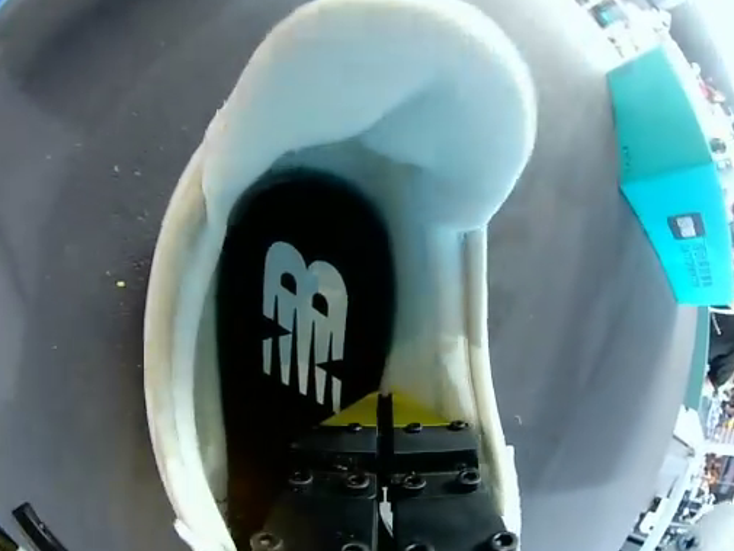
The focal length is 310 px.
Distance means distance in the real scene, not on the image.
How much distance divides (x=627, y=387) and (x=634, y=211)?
225 millimetres

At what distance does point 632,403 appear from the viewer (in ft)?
0.852

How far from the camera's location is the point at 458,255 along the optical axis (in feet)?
0.313

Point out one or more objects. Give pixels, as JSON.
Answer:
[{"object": "black insole", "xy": [294, 288]}]

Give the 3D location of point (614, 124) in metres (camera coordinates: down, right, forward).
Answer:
(-0.221, 0.348, 0.289)

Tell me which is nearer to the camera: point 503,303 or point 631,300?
point 503,303

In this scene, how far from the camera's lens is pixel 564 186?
21.8cm

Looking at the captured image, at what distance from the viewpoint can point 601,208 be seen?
0.790 ft

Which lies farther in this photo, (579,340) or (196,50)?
(579,340)

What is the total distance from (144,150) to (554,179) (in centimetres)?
28.9

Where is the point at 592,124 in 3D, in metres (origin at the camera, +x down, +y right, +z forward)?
(-0.184, 0.266, 0.259)

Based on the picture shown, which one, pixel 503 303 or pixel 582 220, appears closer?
pixel 503 303

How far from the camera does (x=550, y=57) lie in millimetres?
246

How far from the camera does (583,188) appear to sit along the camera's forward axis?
0.758 feet

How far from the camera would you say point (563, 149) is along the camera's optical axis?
225 mm

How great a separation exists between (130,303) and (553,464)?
0.329 metres

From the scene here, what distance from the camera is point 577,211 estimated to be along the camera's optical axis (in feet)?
0.730

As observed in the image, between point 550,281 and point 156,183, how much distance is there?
259mm
